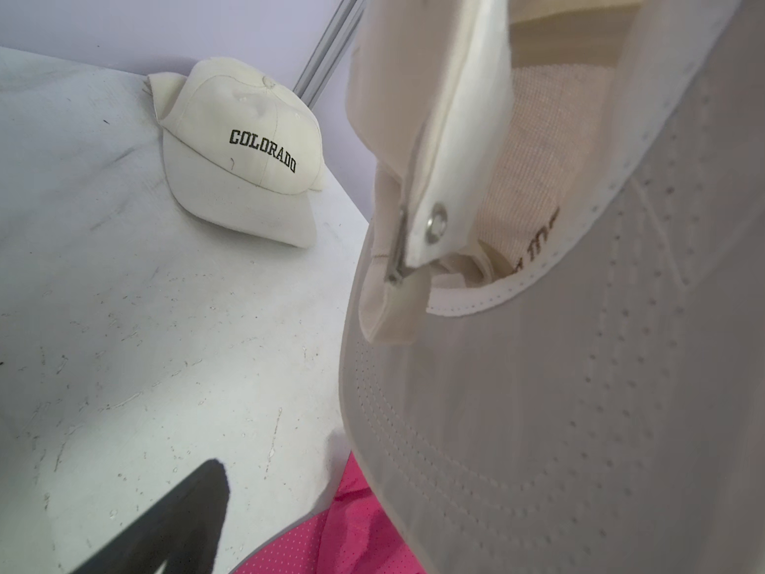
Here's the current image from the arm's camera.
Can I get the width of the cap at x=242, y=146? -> Roughly 0.186 m.
